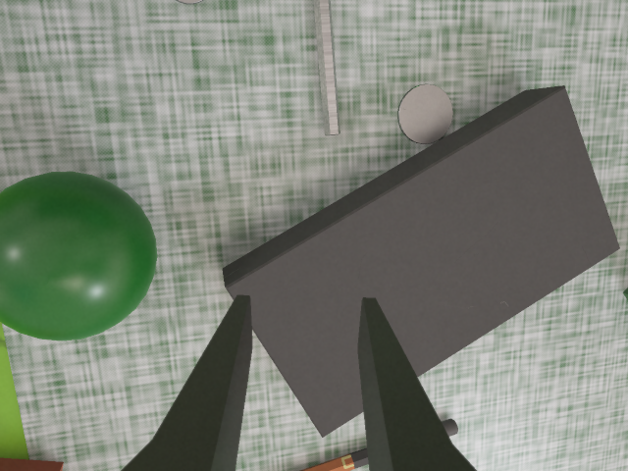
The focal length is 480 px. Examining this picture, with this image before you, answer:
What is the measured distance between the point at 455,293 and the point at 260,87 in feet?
0.383

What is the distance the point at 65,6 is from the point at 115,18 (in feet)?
0.055

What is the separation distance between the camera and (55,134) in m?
0.181

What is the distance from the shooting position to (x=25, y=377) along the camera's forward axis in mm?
197

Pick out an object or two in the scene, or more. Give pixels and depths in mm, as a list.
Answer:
- box [430, 250]: 196 mm
- ball [72, 255]: 139 mm
- coin [425, 114]: 209 mm

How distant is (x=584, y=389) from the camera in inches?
10.40

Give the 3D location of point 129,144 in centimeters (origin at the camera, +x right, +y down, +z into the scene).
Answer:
(-7.2, -3.5, 18.8)

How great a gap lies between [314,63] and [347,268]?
0.276 ft

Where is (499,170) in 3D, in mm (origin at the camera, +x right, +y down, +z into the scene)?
(75, -26, 195)

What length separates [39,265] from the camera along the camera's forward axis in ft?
0.448

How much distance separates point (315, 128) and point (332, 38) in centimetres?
3.5

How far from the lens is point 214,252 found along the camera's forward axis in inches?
8.02

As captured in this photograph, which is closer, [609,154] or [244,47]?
[244,47]

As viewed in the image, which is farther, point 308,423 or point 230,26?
point 308,423

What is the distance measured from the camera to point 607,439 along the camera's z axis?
0.905ft

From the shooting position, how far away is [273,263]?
0.182 m

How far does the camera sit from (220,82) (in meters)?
0.190

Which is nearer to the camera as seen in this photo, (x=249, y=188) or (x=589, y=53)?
(x=249, y=188)
